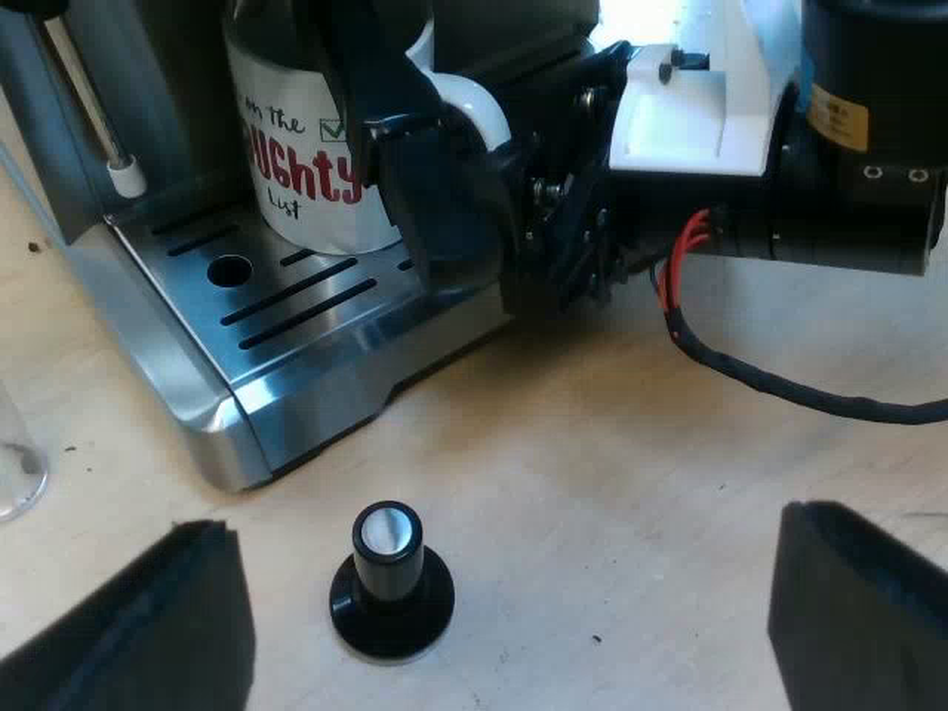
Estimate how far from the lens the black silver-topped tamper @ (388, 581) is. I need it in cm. 31.8
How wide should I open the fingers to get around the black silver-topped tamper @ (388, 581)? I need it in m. 0.047
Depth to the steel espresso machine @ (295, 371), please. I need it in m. 0.363
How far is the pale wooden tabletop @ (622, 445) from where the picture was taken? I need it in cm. 41.6
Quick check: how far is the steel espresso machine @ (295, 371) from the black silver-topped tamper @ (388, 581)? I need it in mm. 97
